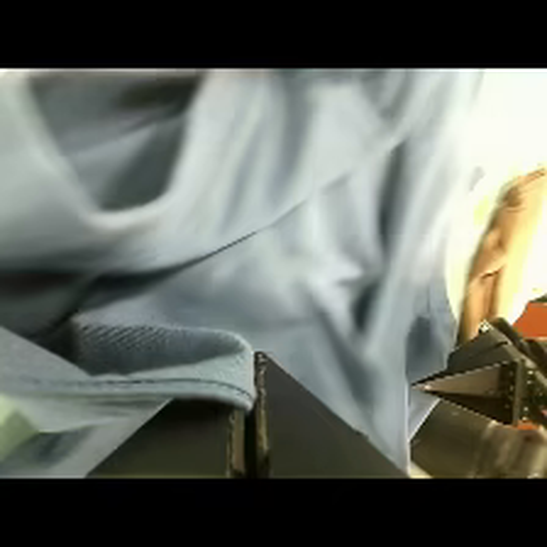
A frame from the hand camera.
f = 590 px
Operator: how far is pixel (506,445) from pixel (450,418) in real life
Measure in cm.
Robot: about 6.1 centimeters
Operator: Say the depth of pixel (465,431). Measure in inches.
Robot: about 24.3 inches
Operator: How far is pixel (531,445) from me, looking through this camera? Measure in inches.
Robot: about 23.3 inches
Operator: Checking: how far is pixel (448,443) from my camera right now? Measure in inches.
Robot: about 24.3 inches
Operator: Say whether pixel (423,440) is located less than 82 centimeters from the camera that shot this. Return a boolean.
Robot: true
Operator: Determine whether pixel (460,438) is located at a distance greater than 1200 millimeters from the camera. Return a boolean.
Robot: false
